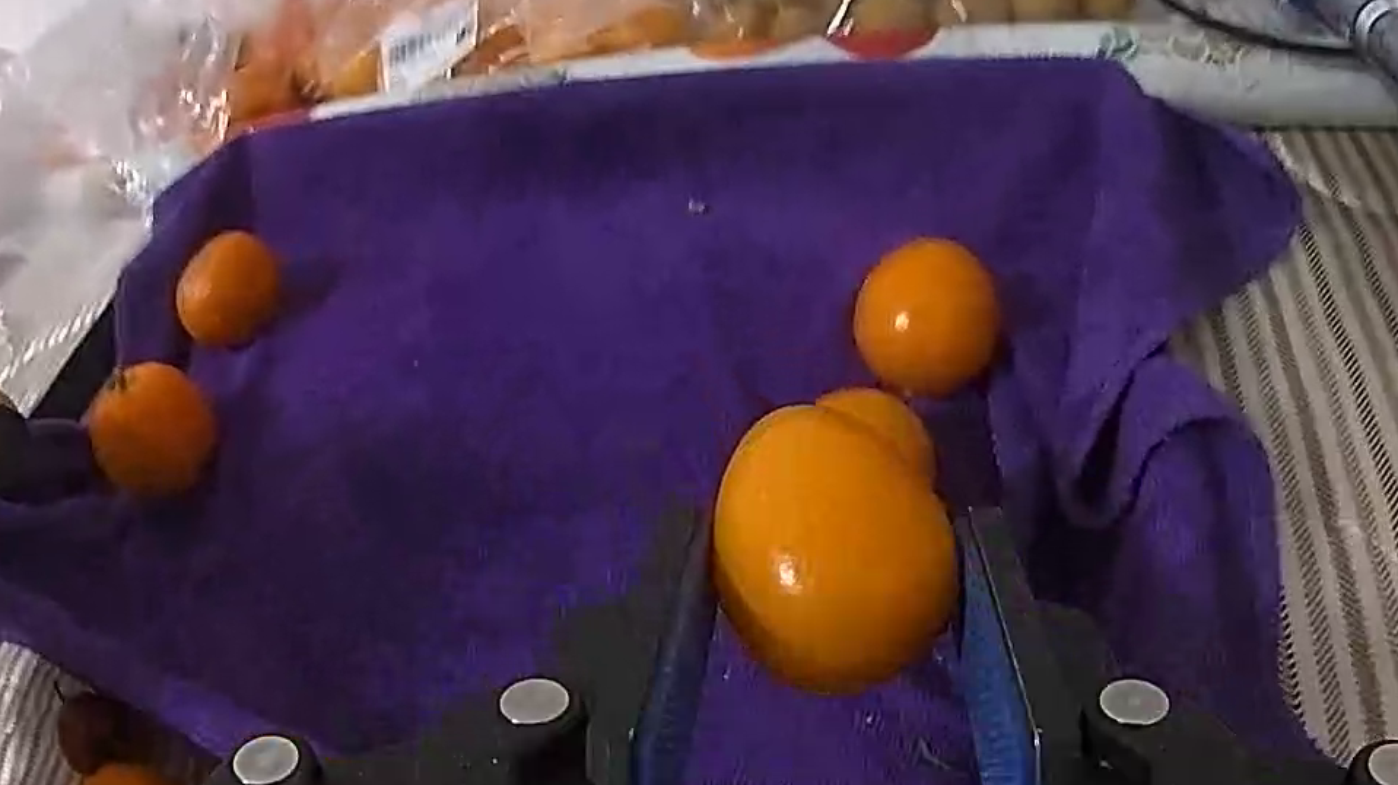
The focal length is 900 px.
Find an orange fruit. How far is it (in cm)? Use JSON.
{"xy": [828, 537], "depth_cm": 10.5}
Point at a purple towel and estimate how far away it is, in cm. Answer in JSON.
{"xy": [536, 327], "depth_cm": 23.6}
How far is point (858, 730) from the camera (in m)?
0.144
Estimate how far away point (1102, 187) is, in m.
0.200
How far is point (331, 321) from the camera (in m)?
0.254
